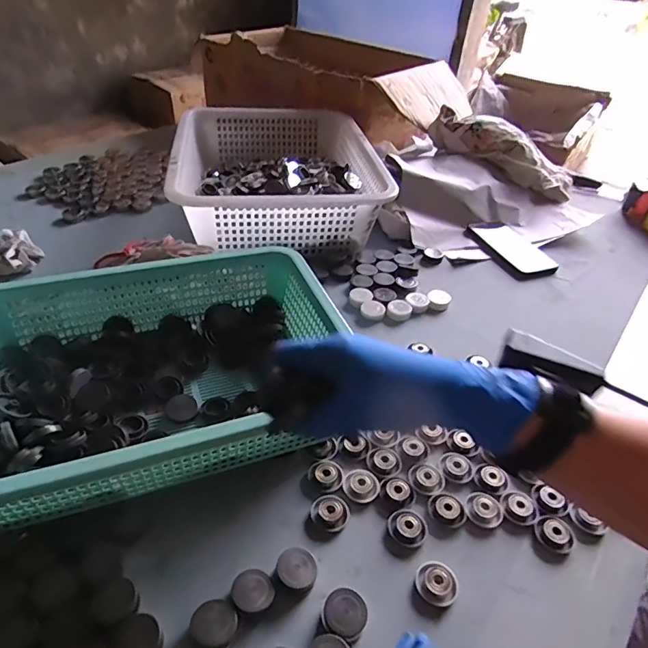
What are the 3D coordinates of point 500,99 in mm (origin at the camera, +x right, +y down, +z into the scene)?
(697, -885, 1897)

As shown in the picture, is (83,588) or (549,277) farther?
(549,277)

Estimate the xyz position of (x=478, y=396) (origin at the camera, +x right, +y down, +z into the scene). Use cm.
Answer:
(9.7, 4.6, 30.1)

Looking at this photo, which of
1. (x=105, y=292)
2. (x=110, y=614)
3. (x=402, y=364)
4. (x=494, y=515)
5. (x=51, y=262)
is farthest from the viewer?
(x=51, y=262)

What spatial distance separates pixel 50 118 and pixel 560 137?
85.97 inches

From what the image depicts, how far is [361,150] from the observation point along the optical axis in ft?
2.87

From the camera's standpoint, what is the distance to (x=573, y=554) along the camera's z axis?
1.383 feet

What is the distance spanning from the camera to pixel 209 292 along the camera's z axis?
23.59 inches

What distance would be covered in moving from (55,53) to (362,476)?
2.48 m

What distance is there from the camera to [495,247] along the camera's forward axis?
0.87 meters

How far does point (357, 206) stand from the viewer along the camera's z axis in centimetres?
71.0

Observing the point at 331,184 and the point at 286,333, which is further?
the point at 331,184

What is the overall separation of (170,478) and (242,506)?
0.274 ft

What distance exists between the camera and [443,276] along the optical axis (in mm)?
768

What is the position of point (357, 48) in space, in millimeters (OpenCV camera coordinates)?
(99, -823, 1434)

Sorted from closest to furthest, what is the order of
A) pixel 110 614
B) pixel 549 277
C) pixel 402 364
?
pixel 402 364, pixel 110 614, pixel 549 277

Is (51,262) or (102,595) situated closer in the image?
(102,595)

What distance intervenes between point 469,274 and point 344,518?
1.597 feet

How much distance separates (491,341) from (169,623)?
49.5cm

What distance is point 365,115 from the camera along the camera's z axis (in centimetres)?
111.2

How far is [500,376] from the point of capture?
1.005 feet

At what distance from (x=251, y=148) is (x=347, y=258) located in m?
0.44

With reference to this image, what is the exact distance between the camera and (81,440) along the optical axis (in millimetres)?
446
